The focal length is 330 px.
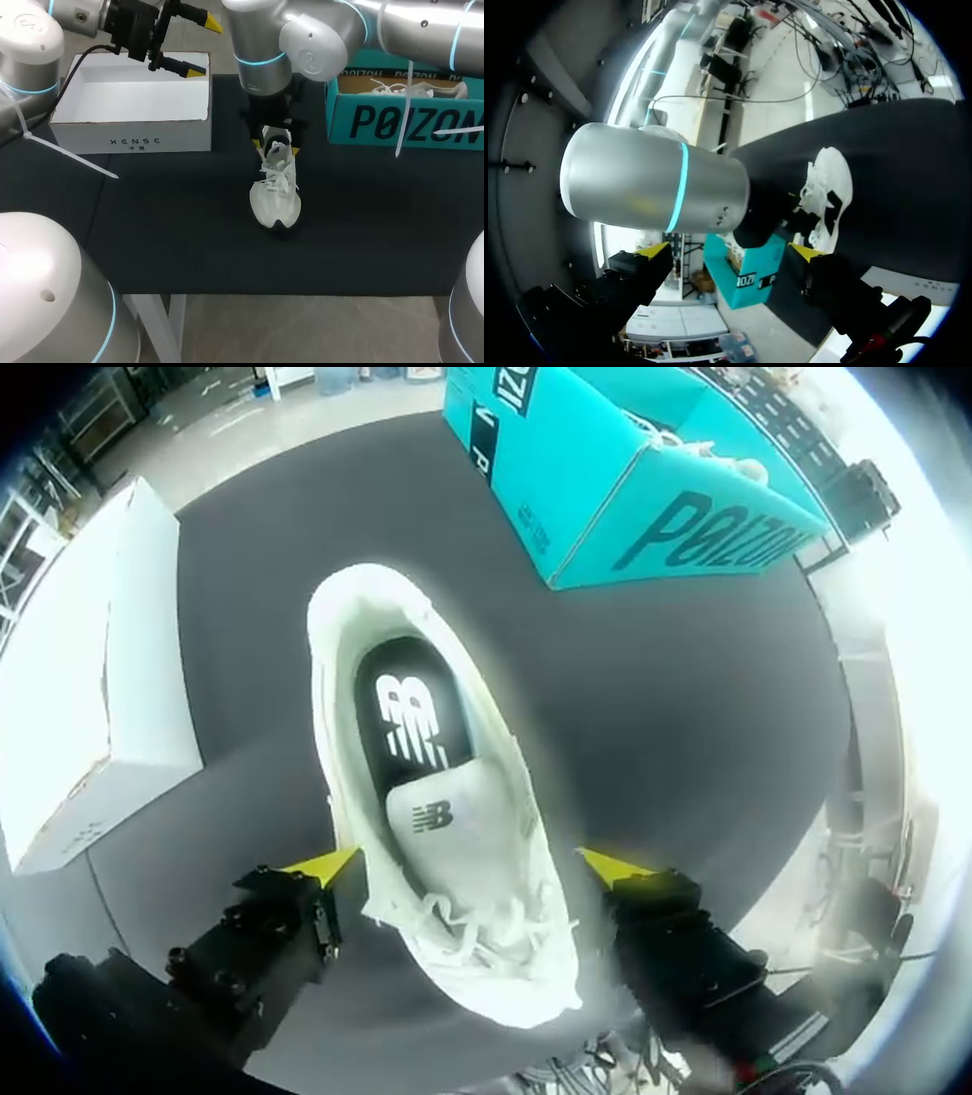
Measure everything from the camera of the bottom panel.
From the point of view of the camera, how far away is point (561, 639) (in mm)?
246

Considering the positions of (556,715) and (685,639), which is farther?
(685,639)

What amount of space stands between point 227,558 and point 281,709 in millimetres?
171

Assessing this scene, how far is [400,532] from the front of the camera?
0.234m

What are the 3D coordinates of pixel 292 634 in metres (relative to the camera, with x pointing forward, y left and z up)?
(0.211, 0.143, 0.072)

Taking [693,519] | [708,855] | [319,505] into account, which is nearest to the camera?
[693,519]

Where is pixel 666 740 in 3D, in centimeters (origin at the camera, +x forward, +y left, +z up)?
(25.3, -15.2, -0.7)

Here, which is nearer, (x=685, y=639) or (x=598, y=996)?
(x=598, y=996)

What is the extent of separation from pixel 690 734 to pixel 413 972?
301mm

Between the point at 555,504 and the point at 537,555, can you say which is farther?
the point at 537,555

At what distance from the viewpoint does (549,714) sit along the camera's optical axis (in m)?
0.237

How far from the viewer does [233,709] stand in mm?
197

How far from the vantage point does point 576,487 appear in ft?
0.523

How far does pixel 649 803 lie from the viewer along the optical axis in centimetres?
24.3

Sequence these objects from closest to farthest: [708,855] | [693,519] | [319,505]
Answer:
[693,519]
[319,505]
[708,855]

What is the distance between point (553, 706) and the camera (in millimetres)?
238

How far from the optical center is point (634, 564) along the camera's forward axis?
0.762 feet

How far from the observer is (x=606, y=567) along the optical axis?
0.748ft

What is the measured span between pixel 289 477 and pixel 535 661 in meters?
0.318

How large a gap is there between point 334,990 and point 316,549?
360 mm

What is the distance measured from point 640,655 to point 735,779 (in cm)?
16.4

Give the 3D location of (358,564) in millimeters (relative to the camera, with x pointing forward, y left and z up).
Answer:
(226, 99, 132)

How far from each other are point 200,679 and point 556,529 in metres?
0.295
